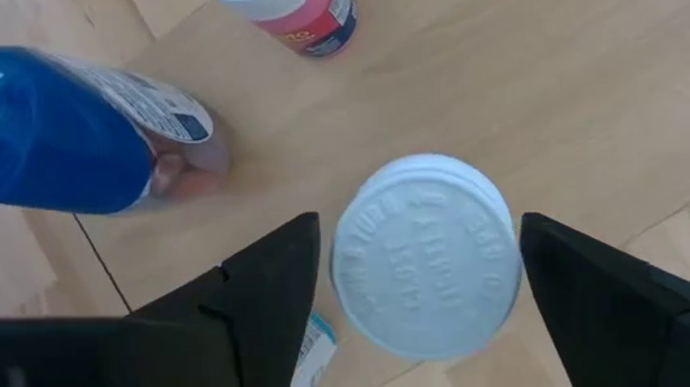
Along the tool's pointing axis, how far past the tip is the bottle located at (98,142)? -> Roughly 0.8 in.
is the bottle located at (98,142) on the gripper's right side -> No.
